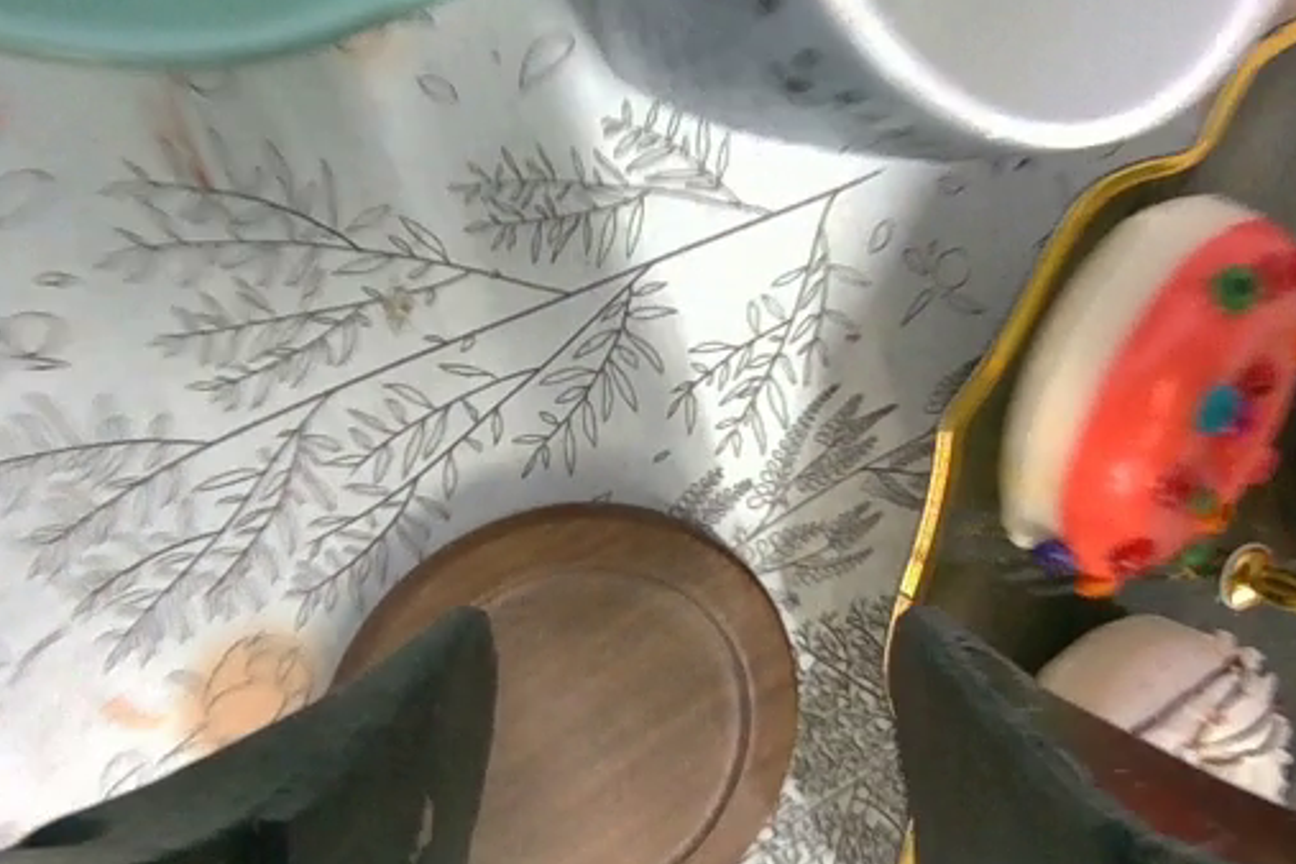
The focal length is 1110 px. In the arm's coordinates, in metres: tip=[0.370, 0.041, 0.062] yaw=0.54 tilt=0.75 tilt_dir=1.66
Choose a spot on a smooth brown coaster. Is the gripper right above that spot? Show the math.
Smooth brown coaster: pixel (642, 648)
Spot straight below the gripper: (588, 548)
Offset right in the image ≈ 0.009 m
Offset up in the image ≈ -0.020 m
Image right, in the arm's axes = (cos(yaw), sin(yaw)) = (cos(0.54), sin(0.54)) = (0.858, 0.514)
Image up, in the arm's axes = (-sin(yaw), cos(yaw)) = (-0.514, 0.858)
Move = offset right × image right + offset up × image up = 0.009 × (0.858, 0.514) + (-0.020) × (-0.514, 0.858) = (0.018, -0.013) m
Target = tip + move = (0.370, 0.041) + (0.018, -0.013) = (0.388, 0.028) m
Distance to move = √(0.018² + (-0.013)²) = 0.022 m
Lined up (within 0.02 m)? 0.022 ≥ 0.02, so no
